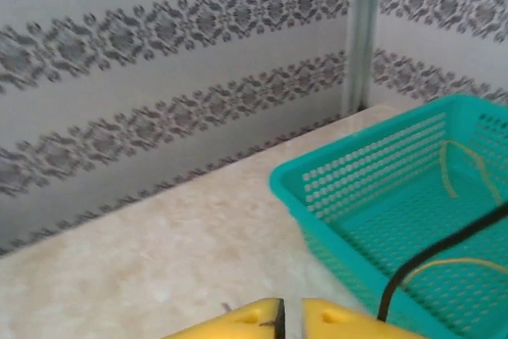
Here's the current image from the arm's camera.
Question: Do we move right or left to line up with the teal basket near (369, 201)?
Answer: right

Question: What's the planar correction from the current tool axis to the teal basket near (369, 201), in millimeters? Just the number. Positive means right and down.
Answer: (105, 181)

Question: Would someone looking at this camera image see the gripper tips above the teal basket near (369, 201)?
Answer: no

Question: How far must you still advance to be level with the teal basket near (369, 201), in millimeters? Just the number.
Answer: 367

